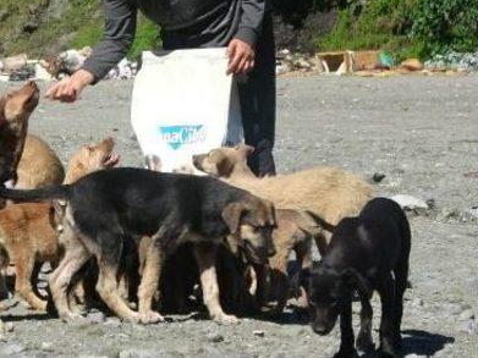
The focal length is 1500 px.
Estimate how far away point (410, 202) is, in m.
10.977
